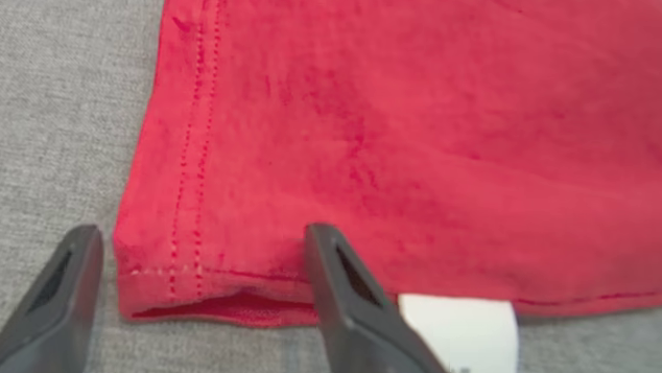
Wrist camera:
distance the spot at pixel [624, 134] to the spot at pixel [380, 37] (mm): 70
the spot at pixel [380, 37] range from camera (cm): 13.7
